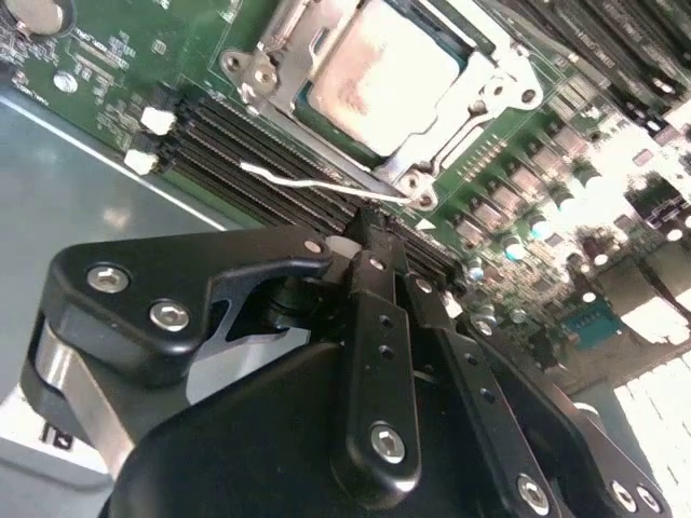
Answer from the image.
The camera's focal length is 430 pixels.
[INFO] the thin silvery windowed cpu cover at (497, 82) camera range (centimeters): 14.8
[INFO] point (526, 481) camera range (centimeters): 6.6
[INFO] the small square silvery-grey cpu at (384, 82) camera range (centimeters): 15.0
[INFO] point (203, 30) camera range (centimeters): 15.2
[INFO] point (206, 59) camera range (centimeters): 15.8
